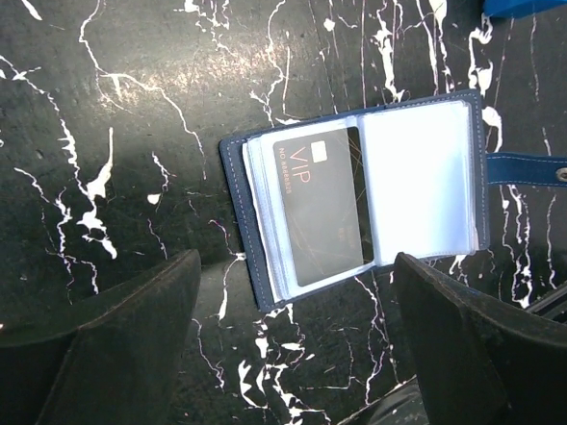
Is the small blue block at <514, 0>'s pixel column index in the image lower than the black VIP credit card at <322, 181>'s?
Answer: No
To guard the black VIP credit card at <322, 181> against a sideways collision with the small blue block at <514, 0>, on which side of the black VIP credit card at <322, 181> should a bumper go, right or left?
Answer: Right
